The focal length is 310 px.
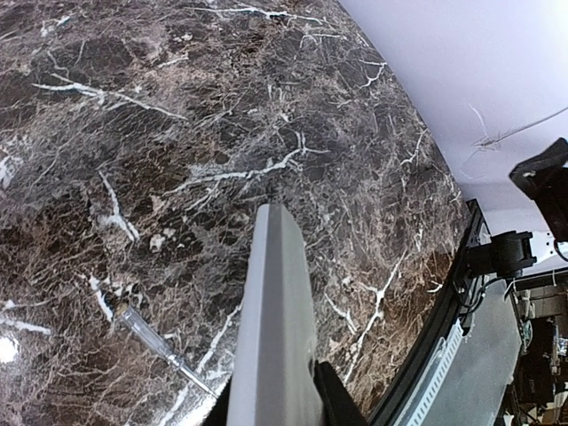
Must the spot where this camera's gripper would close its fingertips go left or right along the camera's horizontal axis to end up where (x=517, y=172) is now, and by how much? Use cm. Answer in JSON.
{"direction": "right", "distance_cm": 18.1}

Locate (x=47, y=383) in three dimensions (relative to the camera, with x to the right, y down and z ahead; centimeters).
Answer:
(-18.3, 13.6, 16.8)

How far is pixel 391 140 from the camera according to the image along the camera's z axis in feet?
1.658

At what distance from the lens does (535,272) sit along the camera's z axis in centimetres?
62.7

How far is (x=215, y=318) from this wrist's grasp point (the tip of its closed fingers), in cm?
18.6

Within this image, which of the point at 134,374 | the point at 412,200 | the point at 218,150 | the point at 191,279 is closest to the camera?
the point at 134,374

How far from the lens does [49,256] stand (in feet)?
0.652

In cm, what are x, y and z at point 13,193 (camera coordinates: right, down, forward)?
(-22.3, -1.7, 19.1)

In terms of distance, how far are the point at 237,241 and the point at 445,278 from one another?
16.39 inches

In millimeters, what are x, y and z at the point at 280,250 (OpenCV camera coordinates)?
(2, 13, 112)

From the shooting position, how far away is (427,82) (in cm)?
61.3

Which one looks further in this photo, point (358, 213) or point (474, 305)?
point (474, 305)

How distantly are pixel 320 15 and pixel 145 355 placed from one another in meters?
0.620

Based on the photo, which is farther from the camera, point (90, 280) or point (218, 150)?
point (218, 150)

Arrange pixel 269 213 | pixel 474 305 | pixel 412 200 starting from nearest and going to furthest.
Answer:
pixel 269 213 < pixel 412 200 < pixel 474 305

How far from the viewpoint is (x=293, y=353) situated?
71 millimetres

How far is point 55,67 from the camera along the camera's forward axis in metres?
0.229

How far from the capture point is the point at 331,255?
0.357 m

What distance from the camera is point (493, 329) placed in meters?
0.589

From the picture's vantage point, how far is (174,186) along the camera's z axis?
0.275 metres

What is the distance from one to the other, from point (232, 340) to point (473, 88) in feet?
2.274

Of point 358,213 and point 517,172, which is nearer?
point 517,172

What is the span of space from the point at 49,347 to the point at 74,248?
0.085 m

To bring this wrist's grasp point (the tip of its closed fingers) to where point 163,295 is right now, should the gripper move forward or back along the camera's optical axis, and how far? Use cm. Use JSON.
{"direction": "forward", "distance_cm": 15.2}

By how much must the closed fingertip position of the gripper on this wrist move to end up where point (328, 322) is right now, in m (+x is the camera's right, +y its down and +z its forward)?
(0.057, 0.070, 0.238)

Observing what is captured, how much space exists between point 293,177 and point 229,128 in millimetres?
94

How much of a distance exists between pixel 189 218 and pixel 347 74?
0.388 meters
